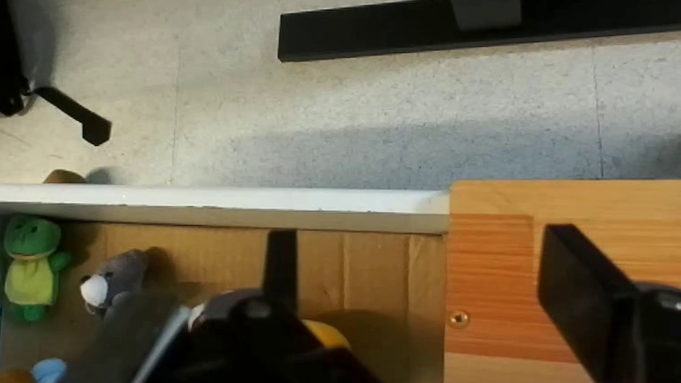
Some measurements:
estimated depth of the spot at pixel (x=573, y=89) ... 87.7cm
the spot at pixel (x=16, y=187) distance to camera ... 39.9cm
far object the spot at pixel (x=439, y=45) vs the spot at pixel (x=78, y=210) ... the spot at pixel (x=439, y=45)
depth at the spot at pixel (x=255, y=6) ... 103.4cm
